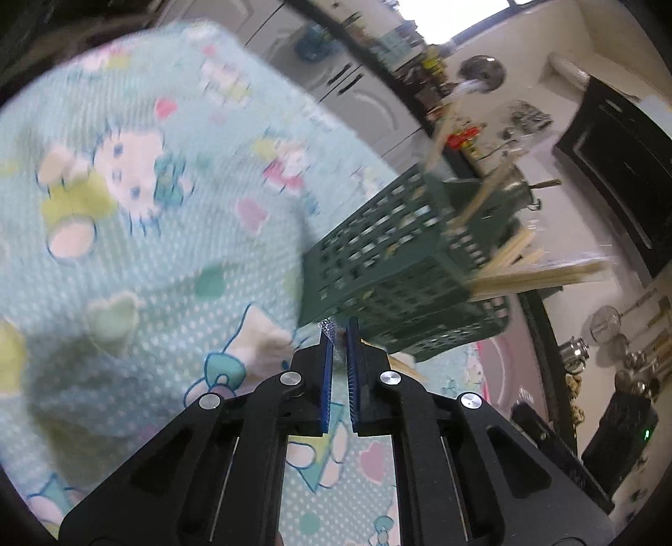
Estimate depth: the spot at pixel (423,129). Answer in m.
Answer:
1.023 m
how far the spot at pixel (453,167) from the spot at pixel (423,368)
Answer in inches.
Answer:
31.9 in
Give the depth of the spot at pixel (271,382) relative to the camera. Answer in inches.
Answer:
3.0 in
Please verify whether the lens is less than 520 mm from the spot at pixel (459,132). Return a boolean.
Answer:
false
